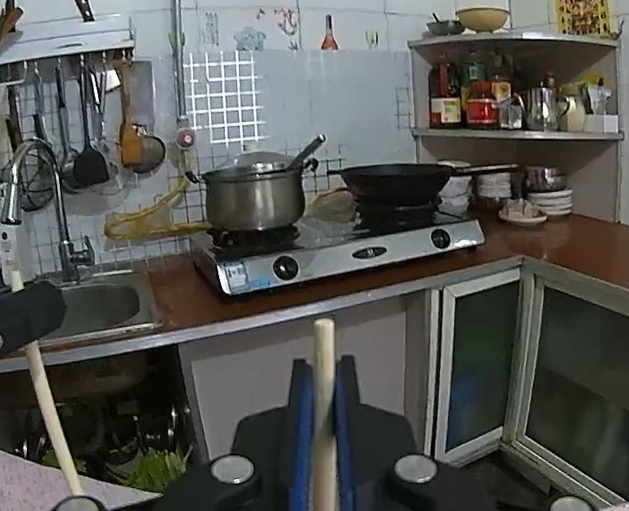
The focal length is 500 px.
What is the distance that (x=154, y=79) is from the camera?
1348mm

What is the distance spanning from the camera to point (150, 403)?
1.416 m

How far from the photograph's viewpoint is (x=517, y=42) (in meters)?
1.475

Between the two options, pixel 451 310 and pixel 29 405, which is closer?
pixel 29 405

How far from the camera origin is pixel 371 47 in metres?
1.628

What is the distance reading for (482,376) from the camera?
1371 mm

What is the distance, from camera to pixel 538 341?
133.7 centimetres

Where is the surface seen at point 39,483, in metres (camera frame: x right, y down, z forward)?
(-0.339, 0.284, 0.509)

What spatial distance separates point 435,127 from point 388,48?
0.331 metres

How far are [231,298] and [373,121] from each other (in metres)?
0.901

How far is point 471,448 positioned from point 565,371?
0.380m

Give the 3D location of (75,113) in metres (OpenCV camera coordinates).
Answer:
(-0.657, -0.386, 1.232)

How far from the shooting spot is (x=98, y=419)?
1.189 metres

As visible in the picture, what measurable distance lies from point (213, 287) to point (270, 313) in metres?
0.229

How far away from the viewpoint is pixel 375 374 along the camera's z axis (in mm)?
1269

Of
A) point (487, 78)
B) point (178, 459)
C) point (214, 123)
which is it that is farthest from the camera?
point (487, 78)

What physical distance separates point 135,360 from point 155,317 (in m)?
0.126

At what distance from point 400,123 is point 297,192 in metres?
0.713

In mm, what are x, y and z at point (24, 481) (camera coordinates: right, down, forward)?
(-362, 285, 507)

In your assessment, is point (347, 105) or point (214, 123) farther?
point (347, 105)

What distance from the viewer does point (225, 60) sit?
4.706ft

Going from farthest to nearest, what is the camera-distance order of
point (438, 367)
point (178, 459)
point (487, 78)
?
1. point (487, 78)
2. point (438, 367)
3. point (178, 459)

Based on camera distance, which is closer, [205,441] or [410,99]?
[205,441]
